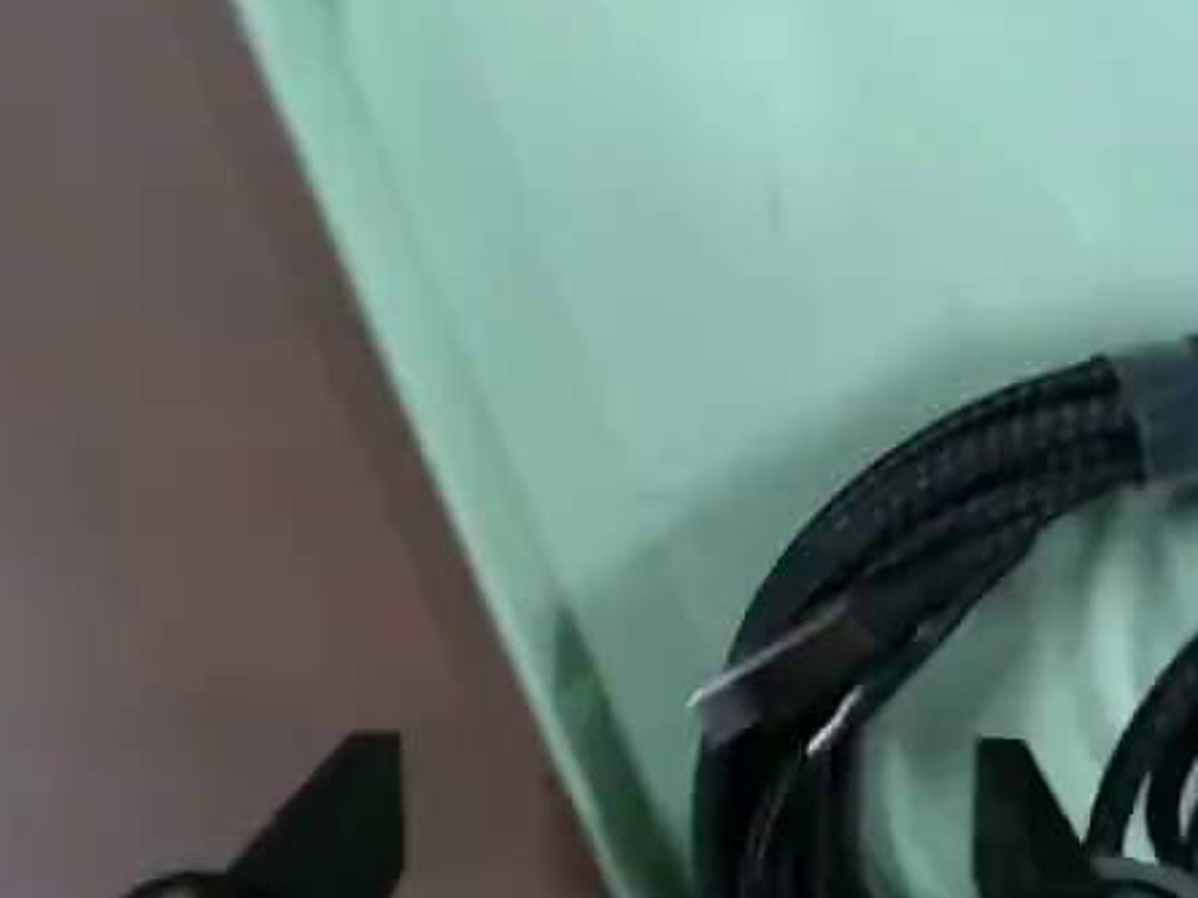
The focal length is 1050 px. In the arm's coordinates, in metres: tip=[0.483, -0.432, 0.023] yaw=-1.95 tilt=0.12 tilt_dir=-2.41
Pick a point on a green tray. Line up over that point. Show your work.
Green tray: pixel (754, 109)
Spot straight below the gripper: (692, 740)
Offset right in the picture ~ 0.011 m
Offset up in the picture ~ 0.097 m
Picture right, in the arm's axes = (cos(yaw), sin(yaw)) = (cos(-1.95), sin(-1.95)) = (-0.370, -0.929)
Picture up, in the arm's axes = (-sin(yaw), cos(yaw)) = (0.929, -0.370)
Move = offset right * picture right + offset up * picture up = 0.011 * (-0.370, -0.929) + 0.097 * (0.929, -0.370) = (0.086, -0.046) m
Goal = tip + move = (0.483, -0.432) + (0.086, -0.046) = (0.569, -0.478) m
Length of the move = sqrt(0.086**2 + (-0.046)**2) = 0.098 m
Lined up to begin with (within 0.02 m)? 0.098 >= 0.02, so no
